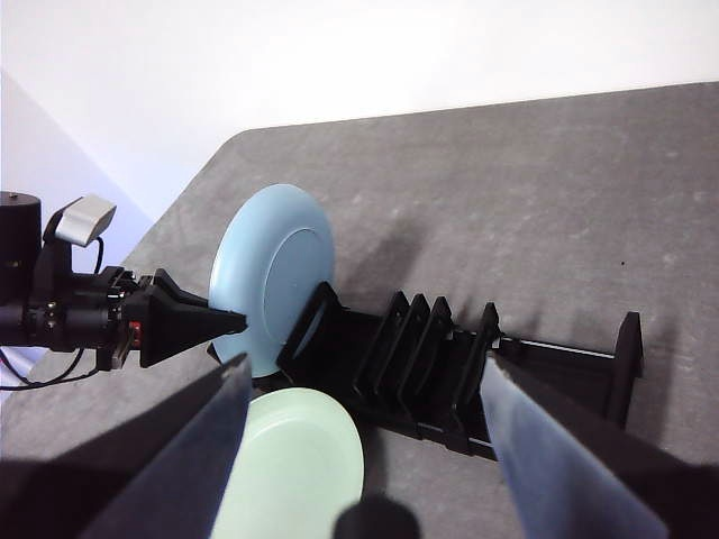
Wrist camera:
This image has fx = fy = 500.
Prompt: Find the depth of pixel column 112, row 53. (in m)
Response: It's roughly 1.046 m from the lens.

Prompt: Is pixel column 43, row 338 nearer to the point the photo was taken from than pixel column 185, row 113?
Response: Yes.

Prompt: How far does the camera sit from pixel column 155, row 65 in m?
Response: It's 1.027 m away.

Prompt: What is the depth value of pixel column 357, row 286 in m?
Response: Roughly 0.634 m from the viewpoint.

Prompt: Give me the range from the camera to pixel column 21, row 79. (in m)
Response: Somewhere near 1.268 m.

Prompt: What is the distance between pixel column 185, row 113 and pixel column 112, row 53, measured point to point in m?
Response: My estimate is 0.177 m.

